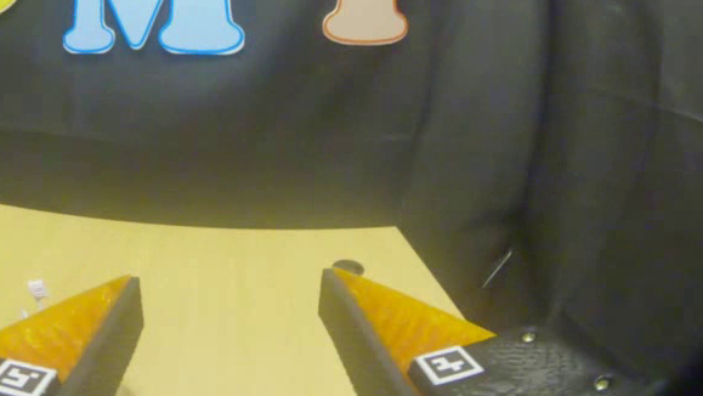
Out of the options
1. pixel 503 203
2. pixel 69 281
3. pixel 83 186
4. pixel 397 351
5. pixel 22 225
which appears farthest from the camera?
pixel 503 203

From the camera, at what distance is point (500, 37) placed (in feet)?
2.094

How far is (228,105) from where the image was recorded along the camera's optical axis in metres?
0.627

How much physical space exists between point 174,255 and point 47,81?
17.99 inches

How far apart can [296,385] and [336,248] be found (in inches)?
12.83

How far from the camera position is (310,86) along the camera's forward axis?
2.085ft

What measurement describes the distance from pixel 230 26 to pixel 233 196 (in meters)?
0.353

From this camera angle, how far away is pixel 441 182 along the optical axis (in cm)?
74.4

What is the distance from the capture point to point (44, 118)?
57.6 cm

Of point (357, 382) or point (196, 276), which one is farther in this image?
point (196, 276)

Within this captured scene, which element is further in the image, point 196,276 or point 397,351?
point 196,276

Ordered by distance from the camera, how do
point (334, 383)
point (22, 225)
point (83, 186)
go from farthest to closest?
point (83, 186) > point (22, 225) > point (334, 383)

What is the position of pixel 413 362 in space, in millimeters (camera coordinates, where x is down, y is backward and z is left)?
(50, -97, -20)

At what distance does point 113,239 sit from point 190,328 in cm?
27.2

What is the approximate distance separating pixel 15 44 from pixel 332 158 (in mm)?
686

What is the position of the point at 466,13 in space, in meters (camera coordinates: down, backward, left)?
(-0.344, -0.614, -0.232)

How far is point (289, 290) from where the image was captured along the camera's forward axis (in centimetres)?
57.4

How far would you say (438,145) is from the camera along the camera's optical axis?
711 millimetres

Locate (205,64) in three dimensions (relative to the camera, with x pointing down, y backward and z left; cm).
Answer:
(-25.3, -58.7, 24.0)

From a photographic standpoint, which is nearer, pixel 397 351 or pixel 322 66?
pixel 397 351

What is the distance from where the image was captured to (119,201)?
0.682 metres

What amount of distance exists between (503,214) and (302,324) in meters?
0.502

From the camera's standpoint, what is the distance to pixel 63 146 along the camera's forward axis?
611mm
